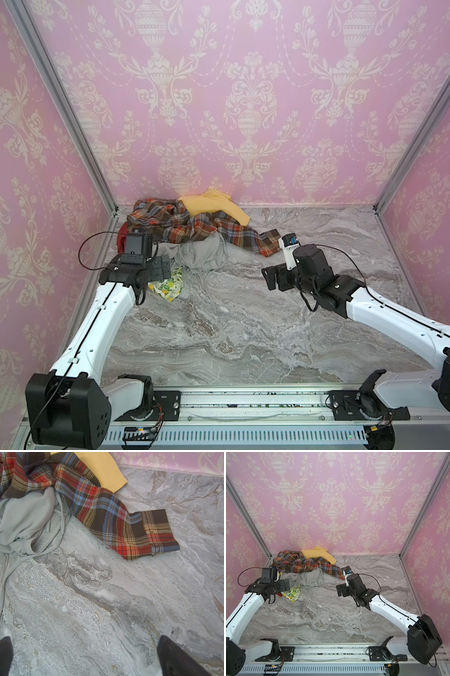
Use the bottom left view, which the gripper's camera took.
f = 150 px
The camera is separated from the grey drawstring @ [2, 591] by 28 cm.
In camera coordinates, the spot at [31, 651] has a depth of 24 cm.
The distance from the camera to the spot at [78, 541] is 33 cm.
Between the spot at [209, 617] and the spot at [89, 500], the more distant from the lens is the spot at [89, 500].
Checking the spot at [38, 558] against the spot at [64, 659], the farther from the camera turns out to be the spot at [38, 558].
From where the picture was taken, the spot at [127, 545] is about 30 cm away.
